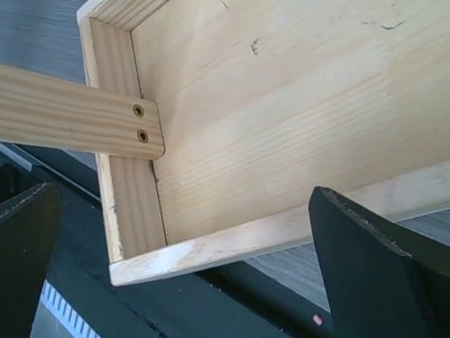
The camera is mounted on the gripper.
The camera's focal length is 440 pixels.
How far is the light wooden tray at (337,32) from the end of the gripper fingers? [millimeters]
174 mm
